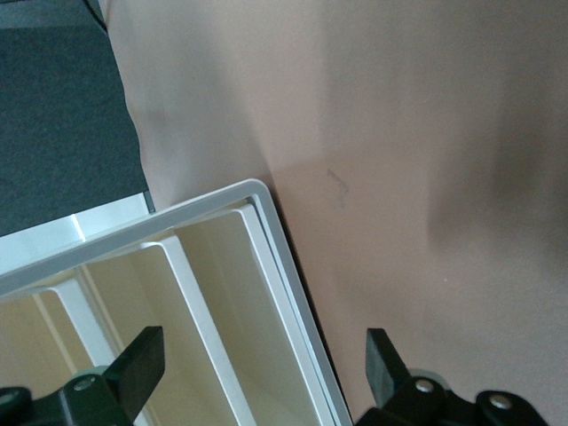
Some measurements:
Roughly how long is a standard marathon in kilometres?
About 42 kilometres

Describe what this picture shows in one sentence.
A pale, divided tray or container with a grey rim sits on a brownish-beige surface, with a dark grey textured area at the upper left and two black gripper fingers at the bottom.

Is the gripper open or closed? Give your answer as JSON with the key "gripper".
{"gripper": "open"}

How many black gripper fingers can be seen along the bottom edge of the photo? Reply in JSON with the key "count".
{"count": 2}

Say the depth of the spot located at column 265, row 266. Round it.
11 in

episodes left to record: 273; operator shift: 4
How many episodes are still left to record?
273 episodes

